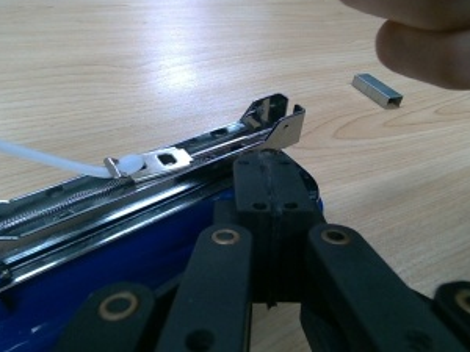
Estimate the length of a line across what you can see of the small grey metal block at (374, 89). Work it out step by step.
True span ~ 3.6 cm
Edges: (355, 77), (398, 105)
Apparent span = sqrt((398 - 355)**2 + (105 - 77)**2) = 51 px
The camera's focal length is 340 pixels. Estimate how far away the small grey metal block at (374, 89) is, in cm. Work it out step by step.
Depth = focal length * true span / apparent span = 340 * 3.6 / 51 = 24.0 cm
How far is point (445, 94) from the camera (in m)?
0.245
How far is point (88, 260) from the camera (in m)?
0.077
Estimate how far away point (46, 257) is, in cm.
7.4
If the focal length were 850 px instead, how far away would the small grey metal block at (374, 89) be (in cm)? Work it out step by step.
Depth = focal length * true span / apparent span = 850 * 3.6 / 51 = 60.0 cm
